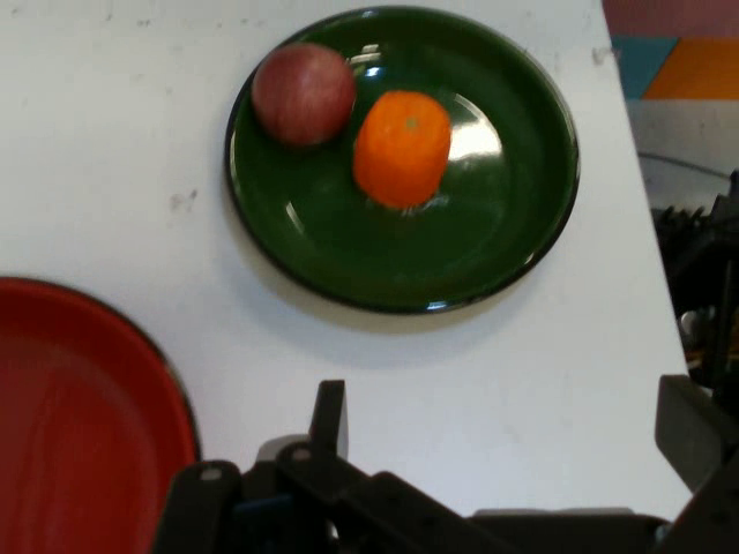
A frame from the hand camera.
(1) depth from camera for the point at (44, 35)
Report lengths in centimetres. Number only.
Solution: 51.4
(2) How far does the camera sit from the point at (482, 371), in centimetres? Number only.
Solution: 41.8
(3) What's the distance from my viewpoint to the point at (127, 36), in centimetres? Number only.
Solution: 51.5
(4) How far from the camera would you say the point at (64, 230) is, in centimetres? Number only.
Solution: 44.8
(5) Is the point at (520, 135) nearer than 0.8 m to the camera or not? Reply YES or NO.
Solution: YES.
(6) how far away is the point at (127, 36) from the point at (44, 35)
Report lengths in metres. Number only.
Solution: 0.060
